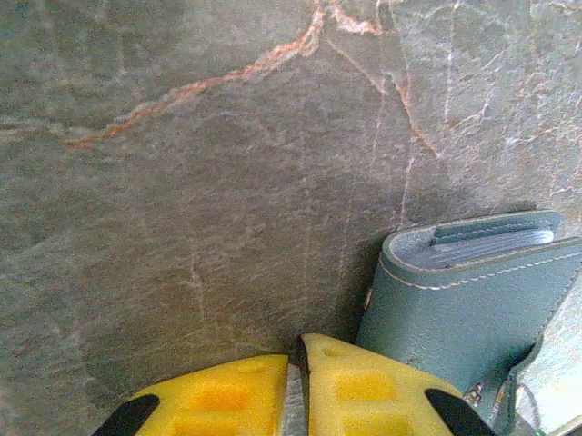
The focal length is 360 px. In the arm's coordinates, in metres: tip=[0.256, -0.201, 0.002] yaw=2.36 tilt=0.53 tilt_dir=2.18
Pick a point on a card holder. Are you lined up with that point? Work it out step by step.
Card holder: at (467, 291)
Going straight down, the gripper lands at: (291, 351)
Offset right in the image ≈ 0.033 m
Offset up in the image ≈ 0.023 m
Image right, in the arm's axes = (cos(yaw), sin(yaw)) = (cos(2.36), sin(2.36)) = (-0.710, 0.704)
Image up, in the arm's axes = (-sin(yaw), cos(yaw)) = (-0.704, -0.710)
Move = offset right · image right + offset up · image up = 0.033 · (-0.710, 0.704) + 0.023 · (-0.704, -0.710) = (-0.040, 0.007) m
Goal = tip + move = (0.256, -0.201) + (-0.040, 0.007) = (0.216, -0.194) m
Length of the move = √((-0.040)² + 0.007²) = 0.041 m
Lined up (within 0.02 m)? 0.041 ≥ 0.02, so no
